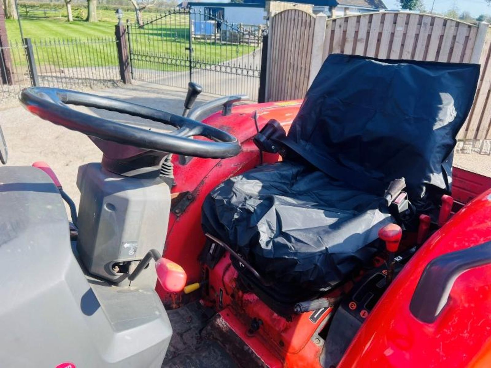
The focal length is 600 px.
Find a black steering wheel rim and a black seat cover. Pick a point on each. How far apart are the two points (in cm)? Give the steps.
Black steering wheel rim: pixel (125, 132), depth ≈ 113.7 cm
Black seat cover: pixel (345, 168), depth ≈ 165.0 cm
Difference across the image ≈ 50.4 cm
Depth difference = 165.0 − 113.7 = 51.3 cm
Straight-line distance = √(difference across the image² + depth difference²) = √(50.4² + 51.3²) = 71.9 cm
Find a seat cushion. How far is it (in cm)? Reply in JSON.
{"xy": [295, 223], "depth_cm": 138.0}
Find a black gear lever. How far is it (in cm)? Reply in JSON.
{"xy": [191, 96], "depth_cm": 164.7}
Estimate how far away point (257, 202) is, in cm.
144.8
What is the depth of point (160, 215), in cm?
127.3
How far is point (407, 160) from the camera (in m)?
1.53
